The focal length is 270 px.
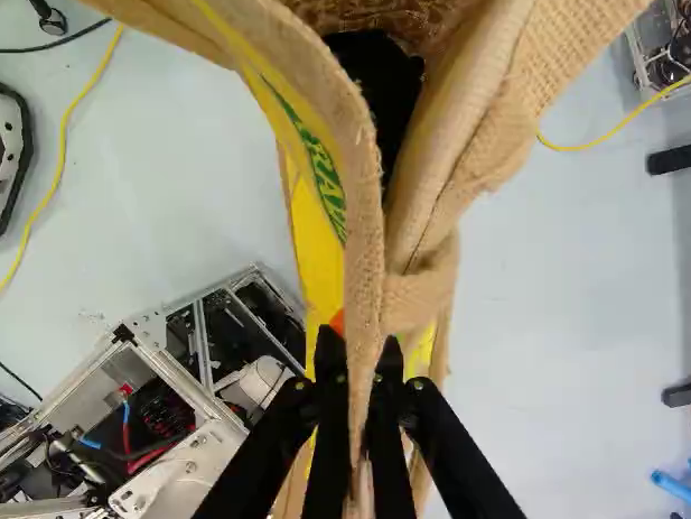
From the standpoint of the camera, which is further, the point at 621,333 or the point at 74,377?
the point at 621,333

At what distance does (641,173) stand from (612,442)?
1.023 metres

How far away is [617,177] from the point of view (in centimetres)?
81.0

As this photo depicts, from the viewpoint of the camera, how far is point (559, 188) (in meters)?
0.827

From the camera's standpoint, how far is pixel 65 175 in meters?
0.914

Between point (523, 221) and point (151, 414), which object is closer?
point (151, 414)

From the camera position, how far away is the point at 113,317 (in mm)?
981

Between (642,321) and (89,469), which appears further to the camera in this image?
(642,321)

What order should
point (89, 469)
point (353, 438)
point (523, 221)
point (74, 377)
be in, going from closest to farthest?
point (353, 438) → point (74, 377) → point (89, 469) → point (523, 221)

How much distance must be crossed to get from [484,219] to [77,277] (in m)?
1.411

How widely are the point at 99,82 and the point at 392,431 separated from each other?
4.113ft

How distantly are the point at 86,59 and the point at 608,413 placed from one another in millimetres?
2181

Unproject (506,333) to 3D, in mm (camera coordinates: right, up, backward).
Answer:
(573, -263, -909)

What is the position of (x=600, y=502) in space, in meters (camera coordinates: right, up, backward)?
(1.094, -1.041, -0.991)

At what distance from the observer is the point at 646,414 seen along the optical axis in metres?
0.922

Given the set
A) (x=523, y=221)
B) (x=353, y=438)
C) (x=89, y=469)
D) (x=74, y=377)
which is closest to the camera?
(x=353, y=438)

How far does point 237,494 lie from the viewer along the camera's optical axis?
0.081m

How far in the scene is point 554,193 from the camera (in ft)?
2.724

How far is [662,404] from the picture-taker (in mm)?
911

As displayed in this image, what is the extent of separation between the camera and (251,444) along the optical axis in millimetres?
98

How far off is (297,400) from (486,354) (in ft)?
3.309

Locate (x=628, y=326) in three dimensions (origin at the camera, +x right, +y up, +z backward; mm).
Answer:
(1013, -239, -877)

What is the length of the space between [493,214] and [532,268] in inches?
9.13
